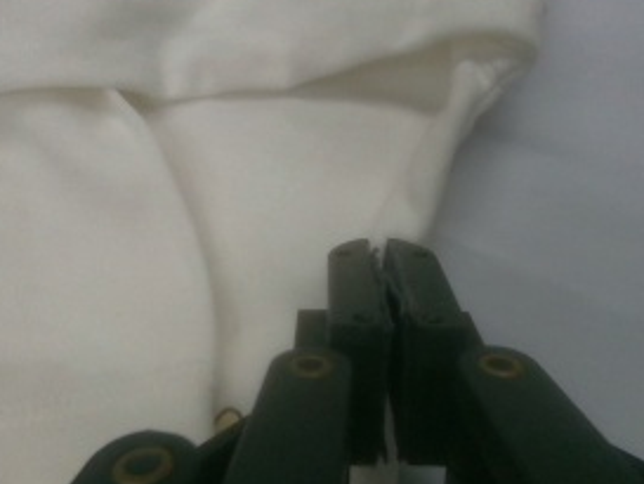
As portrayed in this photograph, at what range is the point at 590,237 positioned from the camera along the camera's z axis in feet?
0.42

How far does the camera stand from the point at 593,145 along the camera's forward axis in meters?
0.14

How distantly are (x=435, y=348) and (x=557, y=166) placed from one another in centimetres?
8.5

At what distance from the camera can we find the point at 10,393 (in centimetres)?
10.8

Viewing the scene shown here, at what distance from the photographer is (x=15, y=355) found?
0.371 feet

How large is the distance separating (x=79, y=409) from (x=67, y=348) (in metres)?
0.01

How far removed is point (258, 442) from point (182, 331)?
5.8 cm

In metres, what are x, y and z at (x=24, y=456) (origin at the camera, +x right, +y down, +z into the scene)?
(-0.058, 0.042, 0.100)

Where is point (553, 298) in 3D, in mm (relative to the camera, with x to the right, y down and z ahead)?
(57, 14, 125)

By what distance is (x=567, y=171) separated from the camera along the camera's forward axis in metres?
0.13

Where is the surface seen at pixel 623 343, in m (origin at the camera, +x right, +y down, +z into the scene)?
(0.072, 0.024, 0.120)

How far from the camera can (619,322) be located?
0.12 m

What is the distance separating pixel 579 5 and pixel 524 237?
7.5 centimetres

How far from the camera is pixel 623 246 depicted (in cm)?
12.7

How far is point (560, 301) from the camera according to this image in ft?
0.41

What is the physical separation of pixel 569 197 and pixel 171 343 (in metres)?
0.10

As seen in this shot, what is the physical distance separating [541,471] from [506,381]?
0.047ft

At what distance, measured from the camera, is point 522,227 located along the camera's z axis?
0.13m
